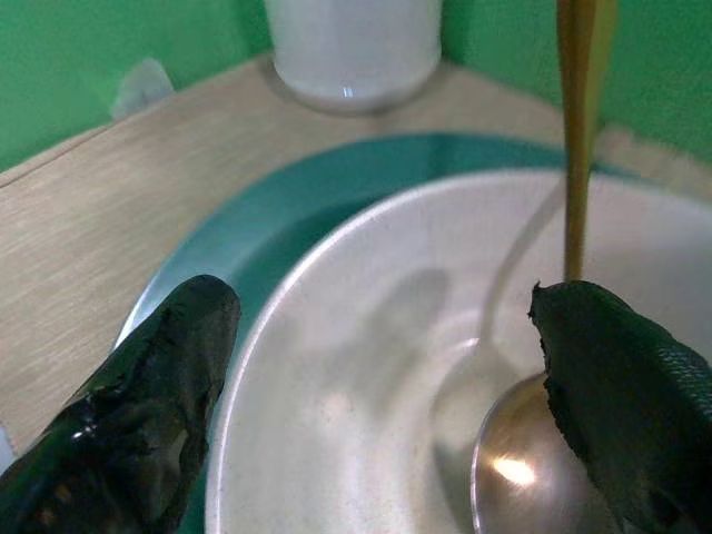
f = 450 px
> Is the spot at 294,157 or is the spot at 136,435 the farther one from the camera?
The spot at 294,157
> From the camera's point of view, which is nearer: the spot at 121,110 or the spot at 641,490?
The spot at 641,490
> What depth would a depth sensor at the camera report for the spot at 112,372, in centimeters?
Approximately 6.4 cm
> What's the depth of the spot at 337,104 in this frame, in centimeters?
Approximately 26.3 cm
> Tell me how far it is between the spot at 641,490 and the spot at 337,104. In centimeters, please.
Approximately 24.0 cm
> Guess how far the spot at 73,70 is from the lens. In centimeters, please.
Approximately 25.8 cm
